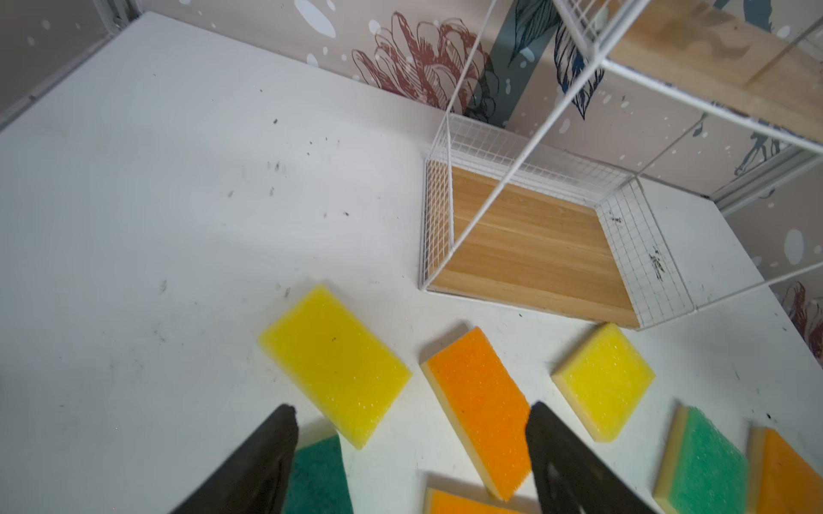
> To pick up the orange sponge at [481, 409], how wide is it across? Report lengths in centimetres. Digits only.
7
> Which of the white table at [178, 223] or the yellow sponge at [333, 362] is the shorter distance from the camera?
yellow sponge
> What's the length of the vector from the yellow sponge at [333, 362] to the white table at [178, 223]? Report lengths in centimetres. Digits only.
20
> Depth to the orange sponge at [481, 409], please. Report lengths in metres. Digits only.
0.26
